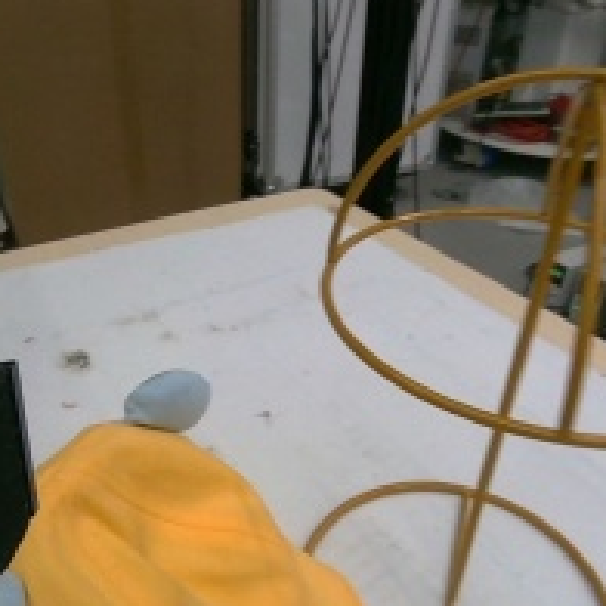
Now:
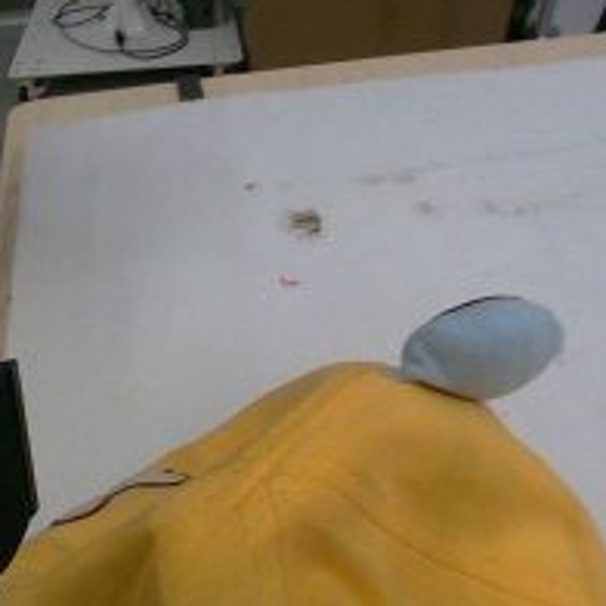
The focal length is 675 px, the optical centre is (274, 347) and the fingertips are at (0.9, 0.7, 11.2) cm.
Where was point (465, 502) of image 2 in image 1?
[170, 481]
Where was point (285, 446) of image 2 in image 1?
[61, 460]
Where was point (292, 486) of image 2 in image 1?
[66, 477]
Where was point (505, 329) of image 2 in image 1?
[175, 386]
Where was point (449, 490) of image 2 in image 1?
[160, 476]
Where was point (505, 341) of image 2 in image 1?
[176, 392]
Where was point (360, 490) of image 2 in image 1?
[106, 477]
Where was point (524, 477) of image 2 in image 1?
[204, 465]
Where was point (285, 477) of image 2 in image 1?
[62, 473]
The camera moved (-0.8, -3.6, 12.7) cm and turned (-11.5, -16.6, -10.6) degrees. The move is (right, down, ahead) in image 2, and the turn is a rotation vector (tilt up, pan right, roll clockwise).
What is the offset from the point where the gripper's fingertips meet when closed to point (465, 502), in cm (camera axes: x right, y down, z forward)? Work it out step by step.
In image 1: (170, 481)
Lens distortion: small
Corrected for the turn = (170, 481) rotated by (11.5, 16.6, 10.6) degrees = (357, 340)
Parallax in y = 340 - 502 = -162 px
Pixels from centre = 340 - 347 = -7 px
Depth = (focal length × move down - pixels from centre × move ahead) / parallax = (675 × (-3.6) - (-7) × 12.7) / (-162) = (-2430 - (-88.9)) / (-162) = -2341.1 / (-162) = 14.5 cm
Right of the camera = (x - centre x) × depth / focal length = (465 - 274) × 14.5 / 675 = 4.1 cm
Down from the camera = (y - centre y) × depth / focal length = (502 - 347) × 14.5 / 675 = 3.3 cm
From the fingertips = (right, down, depth) - fingertips = (4.1, 3.3, 14.5) - (0.9, 0.7, 11.2) = (3.2, 2.6, 3.3) cm
Is that point where the fingertips would close? no
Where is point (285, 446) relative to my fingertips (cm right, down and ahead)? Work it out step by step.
In image 1: (61, 460)
Lens distortion: small
Corrected for the turn = (61, 460) rotated by (11.5, 16.6, 10.6) degrees = (260, 300)
Parallax in y = 300 - 446 = -146 px
Pixels from centre = 300 - 347 = -47 px
Depth = (focal length × move down - pixels from centre × move ahead) / parallax = (675 × (-3.6) - (-47) × 12.7) / (-146) = (-2430 - (-596.9)) / (-146) = -1833.1 / (-146) = 12.6 cm
Right of the camera = (x - centre x) × depth / focal length = (285 - 274) × 12.6 / 675 = 0.2 cm
Down from the camera = (y - centre y) × depth / focal length = (446 - 347) × 12.6 / 675 = 1.8 cm
From the fingertips = (right, down, depth) - fingertips = (0.2, 1.8, 12.6) - (0.9, 0.7, 11.2) = (-0.7, 1.1, 1.4) cm
Is that point where the fingertips would close? maybe
